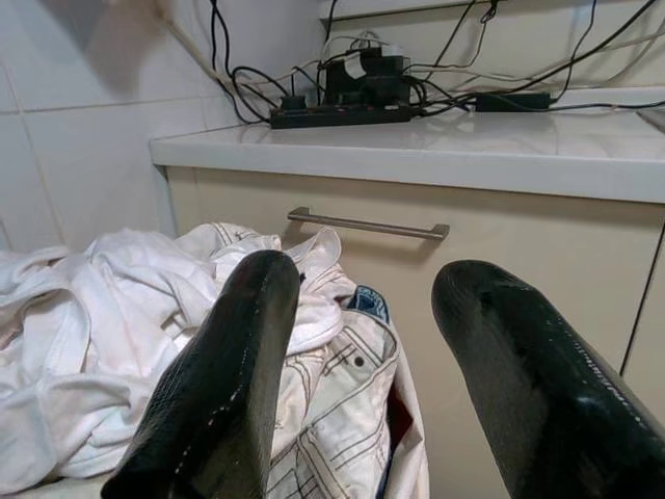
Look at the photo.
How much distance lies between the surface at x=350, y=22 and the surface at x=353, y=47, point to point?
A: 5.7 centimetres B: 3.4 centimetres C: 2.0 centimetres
A: 5.7 centimetres

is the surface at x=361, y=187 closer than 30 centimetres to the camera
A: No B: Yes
A: No

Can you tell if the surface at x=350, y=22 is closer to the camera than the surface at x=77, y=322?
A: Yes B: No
B: No

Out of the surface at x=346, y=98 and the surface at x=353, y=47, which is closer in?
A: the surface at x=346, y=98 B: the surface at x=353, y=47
A: the surface at x=346, y=98

